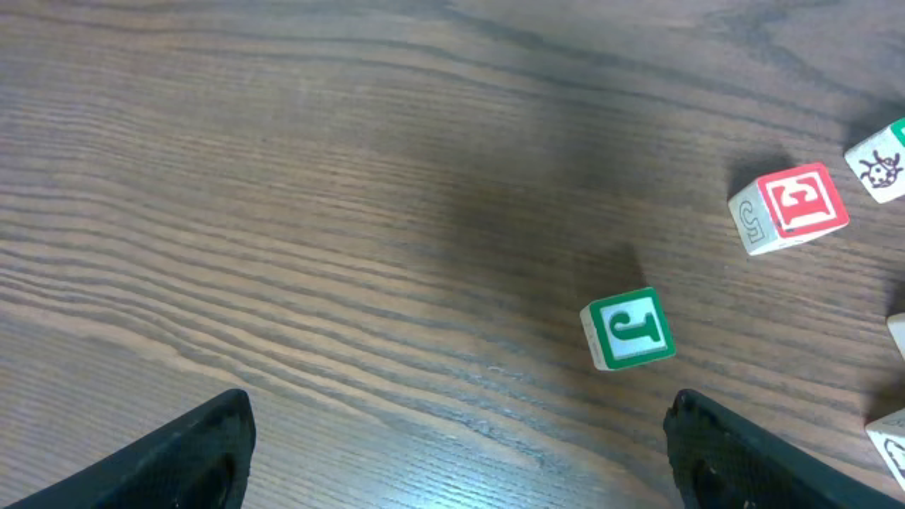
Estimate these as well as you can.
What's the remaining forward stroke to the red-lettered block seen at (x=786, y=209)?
Approximately 11.6 centimeters
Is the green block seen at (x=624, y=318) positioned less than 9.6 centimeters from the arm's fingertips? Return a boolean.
False
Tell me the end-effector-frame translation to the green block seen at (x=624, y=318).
7.3 centimeters to the right; 3.9 centimeters down; 9.4 centimeters forward
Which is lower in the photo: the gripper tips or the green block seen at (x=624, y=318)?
The gripper tips
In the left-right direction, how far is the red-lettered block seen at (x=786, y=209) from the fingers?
14.5 centimeters to the right
